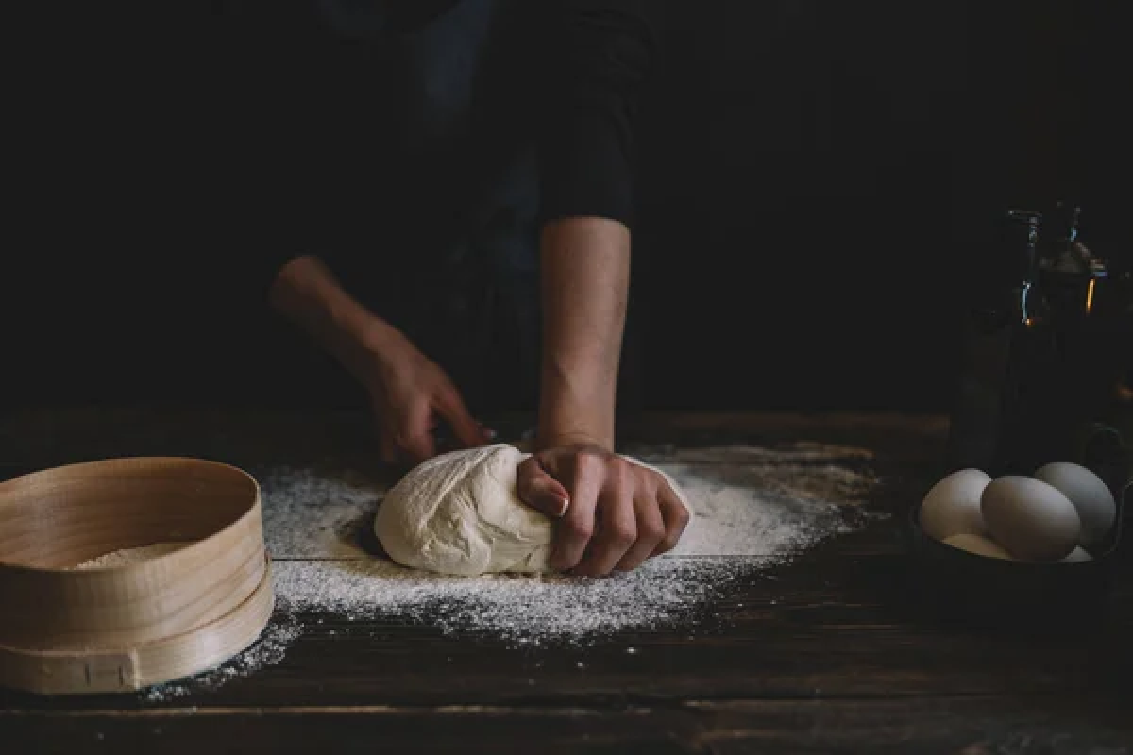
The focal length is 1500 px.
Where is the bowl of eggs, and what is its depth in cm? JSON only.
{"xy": [1018, 542], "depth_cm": 88.9}
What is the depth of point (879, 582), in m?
0.960
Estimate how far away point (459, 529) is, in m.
0.966
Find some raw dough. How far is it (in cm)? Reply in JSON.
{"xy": [469, 516], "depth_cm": 96.8}
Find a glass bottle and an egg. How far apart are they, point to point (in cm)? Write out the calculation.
Glass bottle: at (1009, 363), depth ≈ 106.2 cm
Egg: at (1030, 518), depth ≈ 88.3 cm
Difference in the image plane ≈ 10.1 cm
Depth difference = 106.2 - 88.3 = 17.9 cm
Distance = √(difference in the image plane² + depth difference²) = √(10.1² + 17.9²) = 20.6 cm
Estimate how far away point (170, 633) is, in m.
0.836
